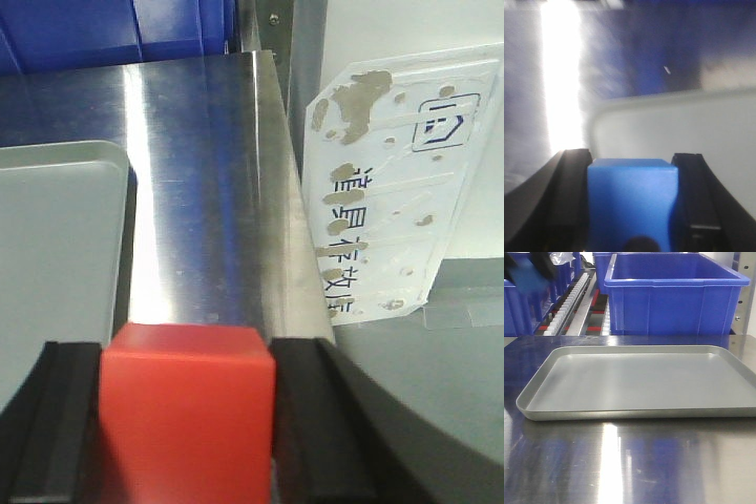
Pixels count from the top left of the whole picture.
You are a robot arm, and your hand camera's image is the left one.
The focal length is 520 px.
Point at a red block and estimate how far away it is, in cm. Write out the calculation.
Pixel: (187, 421)
Opposite edges: (99, 413), (273, 413)
Size in pixels = 273 - 99 = 174 px
Real size ~ 3.2 cm
Depth = focal length * real size / size in pixels = 520 * 3.2 / 174 = 9.6 cm
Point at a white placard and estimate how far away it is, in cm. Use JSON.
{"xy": [395, 179], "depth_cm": 91.1}
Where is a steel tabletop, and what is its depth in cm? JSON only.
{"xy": [195, 189], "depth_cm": 41.2}
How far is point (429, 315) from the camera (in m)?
1.192
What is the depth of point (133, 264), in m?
0.368
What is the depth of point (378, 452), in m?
0.077
